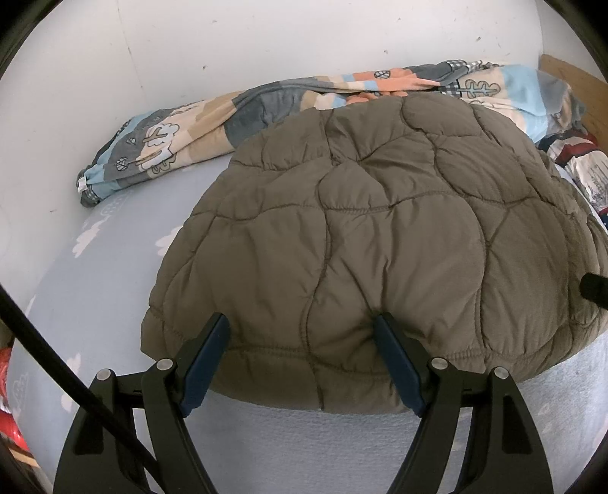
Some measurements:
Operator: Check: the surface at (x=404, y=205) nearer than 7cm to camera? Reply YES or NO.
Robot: NO
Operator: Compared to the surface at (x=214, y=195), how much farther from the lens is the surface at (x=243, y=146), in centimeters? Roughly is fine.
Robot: 6
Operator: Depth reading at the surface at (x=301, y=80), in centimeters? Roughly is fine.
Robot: 44
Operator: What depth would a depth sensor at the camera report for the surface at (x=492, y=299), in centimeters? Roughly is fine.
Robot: 9
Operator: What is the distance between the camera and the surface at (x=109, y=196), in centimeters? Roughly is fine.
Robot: 57
